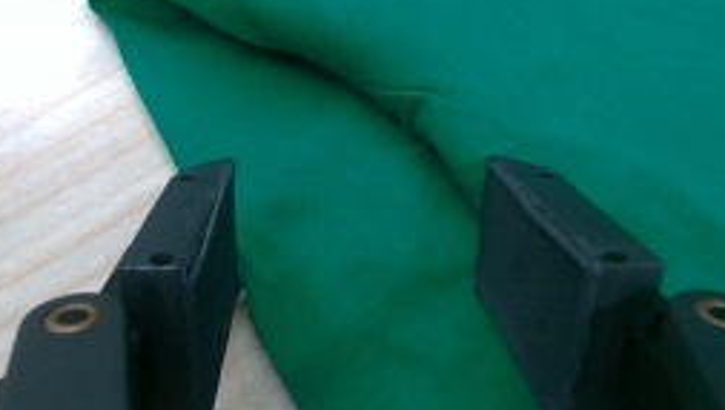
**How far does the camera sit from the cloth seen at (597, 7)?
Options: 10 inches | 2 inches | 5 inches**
5 inches

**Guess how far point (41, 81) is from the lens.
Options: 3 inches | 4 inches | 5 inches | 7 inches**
5 inches

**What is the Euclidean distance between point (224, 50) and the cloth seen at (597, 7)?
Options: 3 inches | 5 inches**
3 inches

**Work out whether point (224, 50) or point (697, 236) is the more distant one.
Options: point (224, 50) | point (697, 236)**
point (224, 50)

